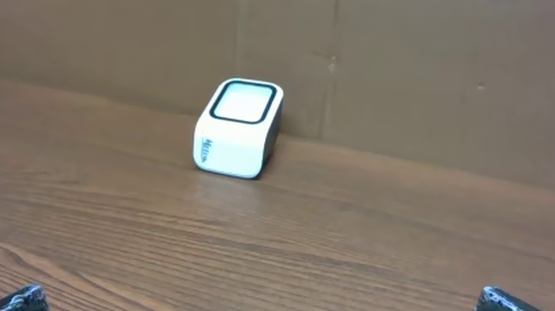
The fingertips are 188 millimetres off the table.
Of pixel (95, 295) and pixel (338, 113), pixel (338, 113) is higher.
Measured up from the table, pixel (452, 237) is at 0 millimetres.
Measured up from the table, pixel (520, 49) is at 168 millimetres.
